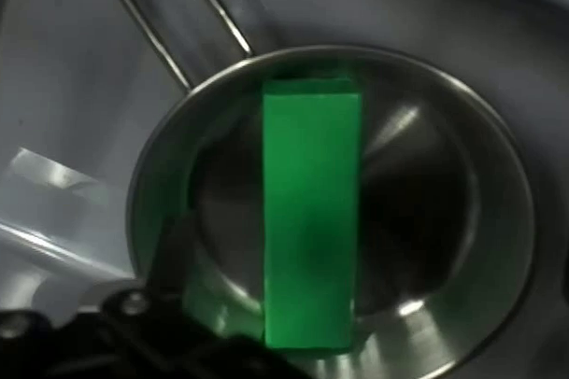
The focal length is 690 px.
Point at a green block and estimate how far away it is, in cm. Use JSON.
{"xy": [308, 106], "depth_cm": 19.3}
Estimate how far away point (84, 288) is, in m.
0.235
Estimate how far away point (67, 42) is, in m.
0.209
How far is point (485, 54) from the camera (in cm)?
20.0
